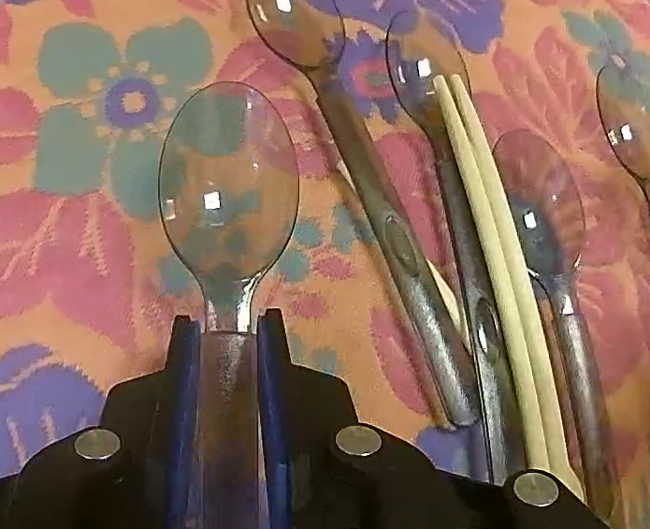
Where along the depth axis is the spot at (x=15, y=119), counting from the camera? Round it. It's 16cm away.
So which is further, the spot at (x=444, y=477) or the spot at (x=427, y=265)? The spot at (x=427, y=265), it's more distant.
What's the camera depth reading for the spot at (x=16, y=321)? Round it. 13cm from the camera.
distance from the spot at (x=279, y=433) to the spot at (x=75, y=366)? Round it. I get 7cm.
